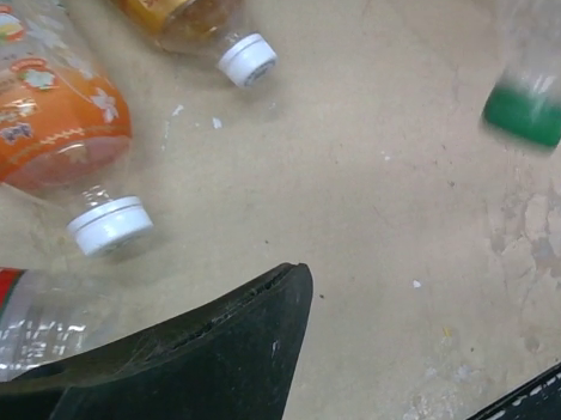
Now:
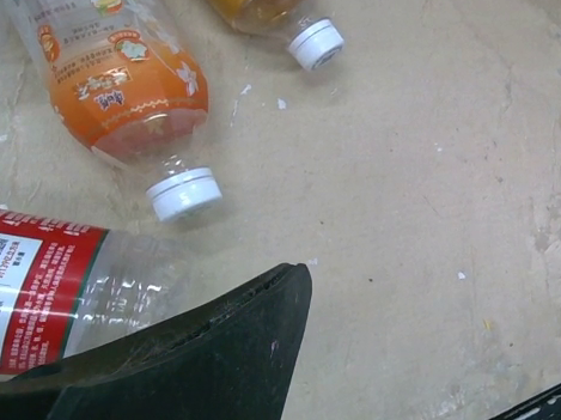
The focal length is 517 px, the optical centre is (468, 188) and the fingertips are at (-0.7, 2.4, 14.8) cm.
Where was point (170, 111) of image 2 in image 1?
[87, 141]
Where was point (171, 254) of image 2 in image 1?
[96, 290]
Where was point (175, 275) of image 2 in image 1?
[102, 312]
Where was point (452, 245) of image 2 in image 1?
[405, 254]
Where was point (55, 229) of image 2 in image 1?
out of view
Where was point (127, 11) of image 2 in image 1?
[29, 38]
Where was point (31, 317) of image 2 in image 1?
out of view
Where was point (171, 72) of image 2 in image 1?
[85, 99]
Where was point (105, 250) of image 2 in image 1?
[20, 293]
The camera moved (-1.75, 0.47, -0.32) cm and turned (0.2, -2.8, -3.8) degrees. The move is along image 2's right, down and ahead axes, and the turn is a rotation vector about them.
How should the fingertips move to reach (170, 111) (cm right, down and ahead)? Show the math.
Match in image 1: (87, 141)
Lens distortion: small
With the camera's turn undone = (87, 141) rotated by (-0.2, 2.8, 3.8) degrees = (128, 121)
Disparity in x = 128 − 170 = -42 px
Pixels from centre = 128 − 468 = -340 px
Depth = (focal length × move right − pixels from centre × move ahead) / disparity = (517 × (-1.75) − (-340) × (-0.32)) / (-42) = (-904.75 − 108.8) / (-42) = -1013.55 / (-42) = 24.1 cm
Right of the camera ≈ -14.1 cm
Down from the camera ≈ -3.6 cm
From the fingertips = (right, down, depth) − fingertips = (-14.1, -3.6, 24.1) − (-0.7, 2.4, 14.8) = (-13.4, -6.0, 9.3) cm
Between the fingers? no
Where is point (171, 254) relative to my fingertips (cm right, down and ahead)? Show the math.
Match in image 1: (96, 290)
Lens distortion: small
With the camera's turn undone = (96, 290) rotated by (-0.2, 2.8, 3.8) degrees = (127, 265)
Disparity in x = 127 − 171 = -44 px
Pixels from centre = 127 − 468 = -341 px
Depth = (focal length × move right − pixels from centre × move ahead) / disparity = (517 × (-1.75) − (-341) × (-0.32)) / (-44) = (-904.75 − 109.12) / (-44) = -1013.87 / (-44) = 23.0 cm
Right of the camera ≈ -13.4 cm
Down from the camera ≈ 3.0 cm
From the fingertips = (right, down, depth) − fingertips = (-13.4, 3.0, 23.0) − (-0.7, 2.4, 14.8) = (-12.7, 0.6, 8.2) cm
Between the fingers? no
